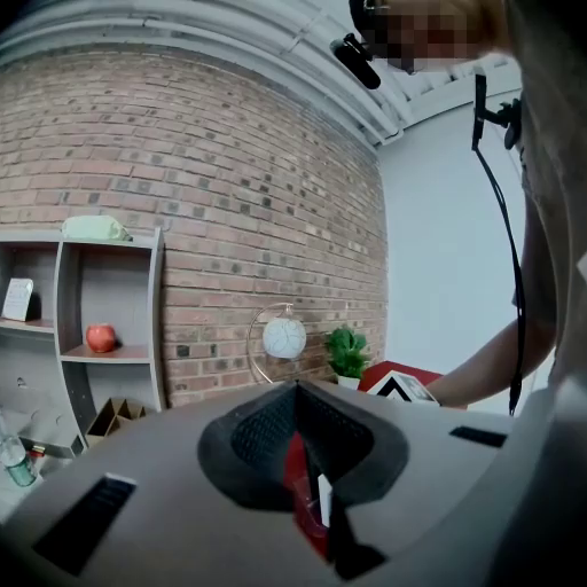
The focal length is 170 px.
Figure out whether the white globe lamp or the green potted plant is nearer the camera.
the white globe lamp
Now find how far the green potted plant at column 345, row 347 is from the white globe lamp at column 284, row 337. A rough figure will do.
402 mm
